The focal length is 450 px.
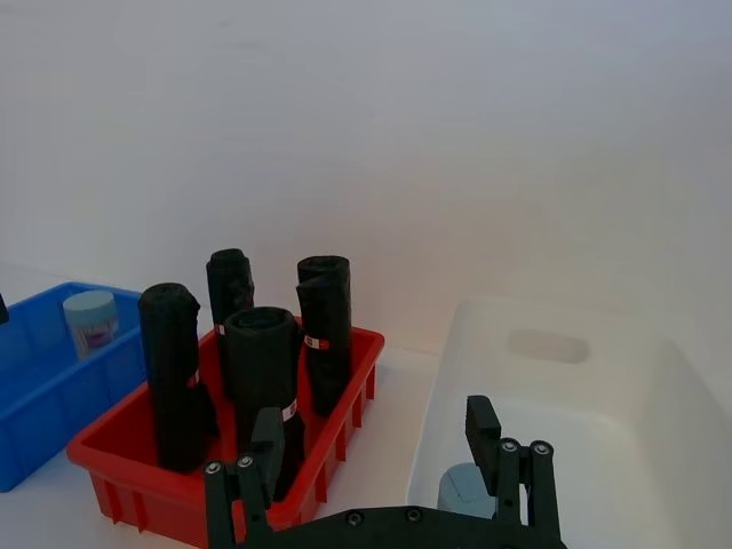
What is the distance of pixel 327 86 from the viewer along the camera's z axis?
0.498m

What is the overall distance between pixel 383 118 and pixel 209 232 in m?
0.292

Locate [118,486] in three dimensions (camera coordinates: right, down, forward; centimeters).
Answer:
(-17.6, 15.2, 32.0)

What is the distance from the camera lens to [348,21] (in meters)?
0.466

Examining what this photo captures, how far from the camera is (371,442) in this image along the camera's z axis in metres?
0.430

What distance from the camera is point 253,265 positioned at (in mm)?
620

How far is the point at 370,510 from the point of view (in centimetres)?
11.1

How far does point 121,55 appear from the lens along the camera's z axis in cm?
56.6

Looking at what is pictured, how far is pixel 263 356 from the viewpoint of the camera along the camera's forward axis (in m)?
0.300

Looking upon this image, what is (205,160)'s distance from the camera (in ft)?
1.913

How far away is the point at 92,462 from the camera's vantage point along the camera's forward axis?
304mm

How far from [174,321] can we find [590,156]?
405mm

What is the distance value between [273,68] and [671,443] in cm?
53.3

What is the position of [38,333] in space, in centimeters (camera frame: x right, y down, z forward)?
(-38.6, 6.9, 52.9)

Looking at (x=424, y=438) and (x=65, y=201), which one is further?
(x=65, y=201)

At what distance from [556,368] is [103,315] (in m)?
0.489

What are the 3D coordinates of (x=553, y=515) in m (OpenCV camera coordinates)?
(0.052, 0.066, 0.123)

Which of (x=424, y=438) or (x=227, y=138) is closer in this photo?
(x=424, y=438)

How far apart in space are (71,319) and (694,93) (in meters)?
0.648

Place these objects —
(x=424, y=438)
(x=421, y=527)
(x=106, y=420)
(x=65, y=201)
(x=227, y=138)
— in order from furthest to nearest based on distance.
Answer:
(x=65, y=201), (x=227, y=138), (x=106, y=420), (x=424, y=438), (x=421, y=527)

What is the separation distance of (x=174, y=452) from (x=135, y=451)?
3.1 centimetres

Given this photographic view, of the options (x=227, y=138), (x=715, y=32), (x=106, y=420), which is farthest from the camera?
(x=227, y=138)

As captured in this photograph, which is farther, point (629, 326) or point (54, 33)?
point (54, 33)
